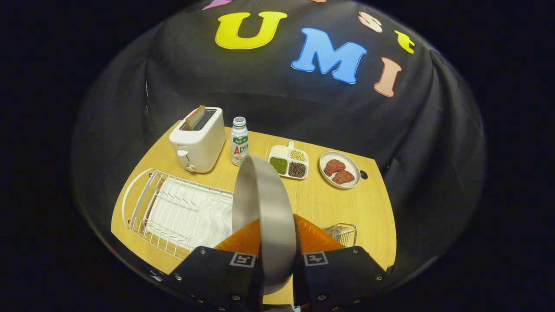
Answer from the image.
[request] Guess how far the white bottle at [239, 141] is from the lens.
(a) 349cm
(b) 169cm
(c) 40cm
(d) 82cm
[reply] (c)
[request] How far into the scene is the round grey metal plate at [265, 216], counting from the camera?
(a) 9cm
(b) 19cm
[reply] (a)
[request] Who's farther from the camera here, the white toaster at [198, 141] or point [342, 89]?
(a) the white toaster at [198, 141]
(b) point [342, 89]
[reply] (b)
[request] I want to know how far the light wooden table at [320, 199] is from the camera.
(a) 18cm
(b) 46cm
(c) 72cm
(d) 29cm
[reply] (b)
[request] Point [245, 253] vs point [311, 66]: is the first one farther from the camera?
(a) Yes
(b) No
[reply] (b)
[request] How far from the camera would you say point [233, 84] is?
(a) 24cm
(b) 51cm
[reply] (b)
[request] Camera distance of point [380, 129]?
(a) 39cm
(b) 70cm
(c) 12cm
(d) 21cm
[reply] (b)
[request] Can you tell if point [189, 111] is closer to the camera than point [386, 141]?
(a) Yes
(b) No
[reply] (a)
